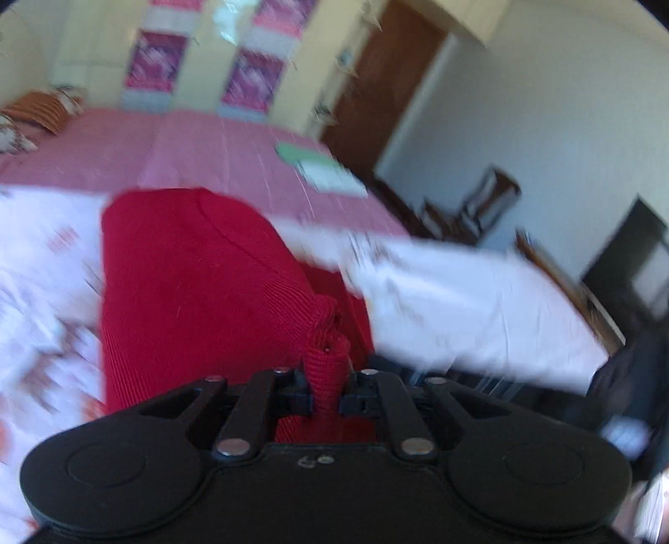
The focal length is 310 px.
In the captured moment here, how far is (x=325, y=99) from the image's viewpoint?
2.447 meters

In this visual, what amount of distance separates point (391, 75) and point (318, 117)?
90.8cm

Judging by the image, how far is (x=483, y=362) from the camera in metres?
0.365

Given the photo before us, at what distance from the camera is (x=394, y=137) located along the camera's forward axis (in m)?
2.972

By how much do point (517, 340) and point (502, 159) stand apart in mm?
2144

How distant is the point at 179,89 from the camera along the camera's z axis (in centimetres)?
164.5

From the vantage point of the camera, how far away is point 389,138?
9.722 ft

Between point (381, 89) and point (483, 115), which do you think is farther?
point (381, 89)

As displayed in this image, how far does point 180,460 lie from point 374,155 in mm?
3379

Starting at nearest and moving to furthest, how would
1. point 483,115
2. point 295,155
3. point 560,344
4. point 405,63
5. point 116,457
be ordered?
point 116,457 → point 560,344 → point 295,155 → point 483,115 → point 405,63

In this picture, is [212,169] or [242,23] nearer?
[212,169]

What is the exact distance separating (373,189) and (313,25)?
69.63 inches

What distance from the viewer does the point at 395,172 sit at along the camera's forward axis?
3.030m

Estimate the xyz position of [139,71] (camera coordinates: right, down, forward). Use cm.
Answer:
(-122.7, -141.3, 142.0)

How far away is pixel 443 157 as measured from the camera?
248.5 cm

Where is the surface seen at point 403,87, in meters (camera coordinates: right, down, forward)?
(0.799, -1.952, 2.563)

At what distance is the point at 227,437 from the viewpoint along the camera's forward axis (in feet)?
0.201

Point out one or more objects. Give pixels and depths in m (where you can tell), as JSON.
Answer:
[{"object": "white patterned sheet", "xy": [41, 272]}, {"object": "pink bedspread", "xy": [187, 143], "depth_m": 1.090}, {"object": "wooden door", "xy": [376, 83], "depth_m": 2.455}, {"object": "red knit garment", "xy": [196, 284], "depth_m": 0.195}]
